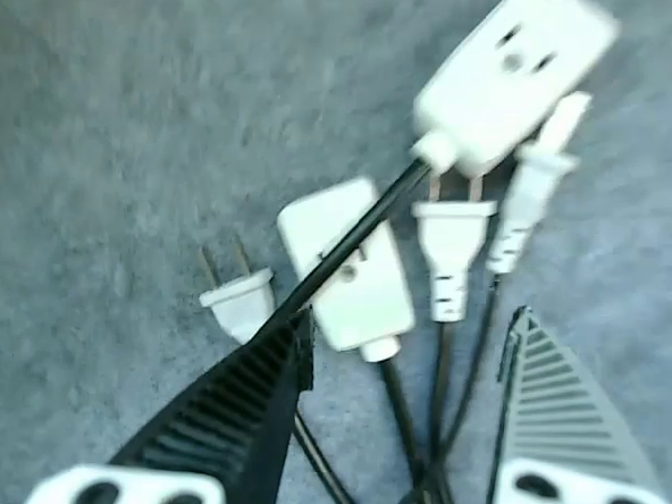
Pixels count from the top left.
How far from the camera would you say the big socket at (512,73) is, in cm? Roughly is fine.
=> 13 cm.
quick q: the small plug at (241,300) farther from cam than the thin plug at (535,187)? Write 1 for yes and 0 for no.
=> 1
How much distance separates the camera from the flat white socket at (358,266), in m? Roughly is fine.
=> 0.15 m.
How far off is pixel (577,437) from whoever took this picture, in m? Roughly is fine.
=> 0.08 m.
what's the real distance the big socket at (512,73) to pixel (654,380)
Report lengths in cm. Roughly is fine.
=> 11 cm.
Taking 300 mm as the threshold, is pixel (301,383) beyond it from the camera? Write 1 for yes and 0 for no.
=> 0
